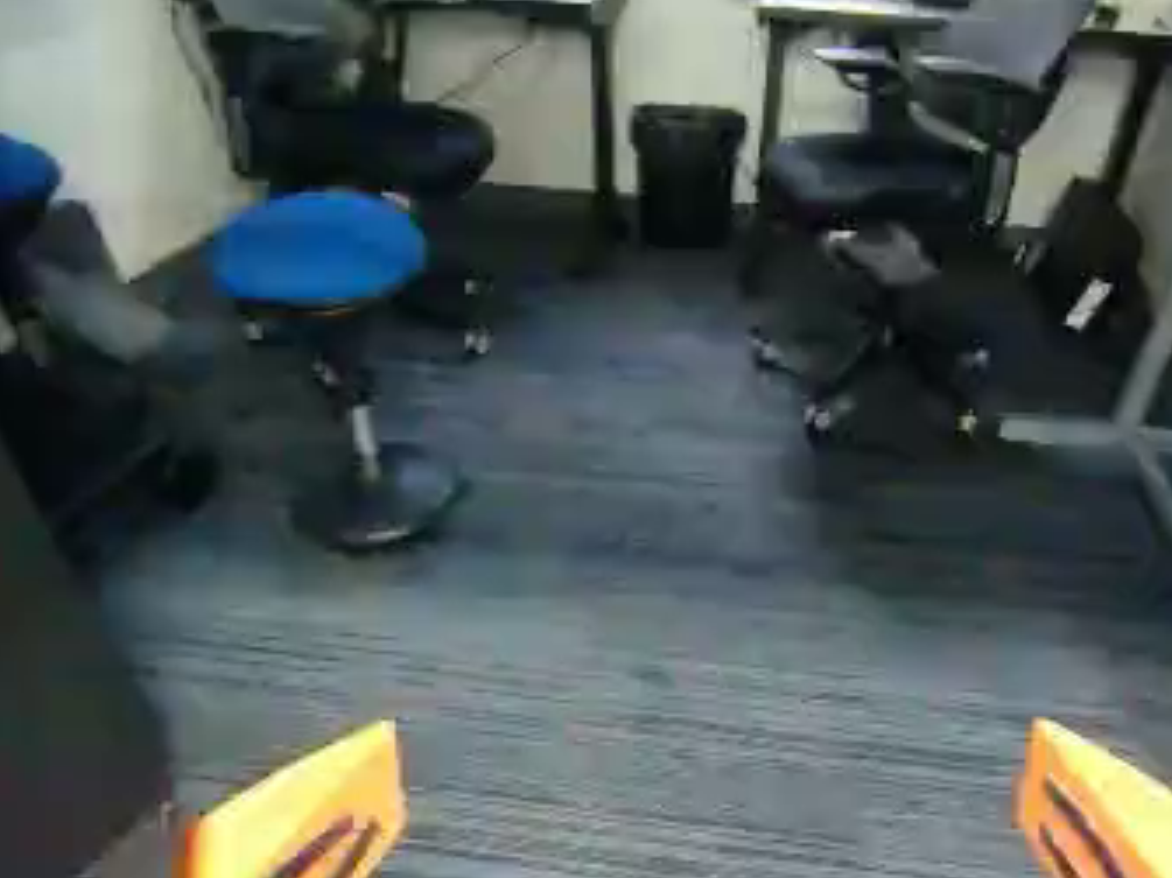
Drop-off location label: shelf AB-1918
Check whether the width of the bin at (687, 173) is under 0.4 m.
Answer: Yep
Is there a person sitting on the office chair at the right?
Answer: No, it's empty.
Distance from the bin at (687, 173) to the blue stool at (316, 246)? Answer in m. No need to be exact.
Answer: 1.8 m
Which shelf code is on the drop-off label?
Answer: The drop-off label says shelf AB-1918.
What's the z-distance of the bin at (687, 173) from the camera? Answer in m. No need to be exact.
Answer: 2.8 m
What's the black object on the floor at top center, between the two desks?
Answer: It's a black trash bin.
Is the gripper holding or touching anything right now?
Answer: No, the gripper is open and there's nothing between its fingers.
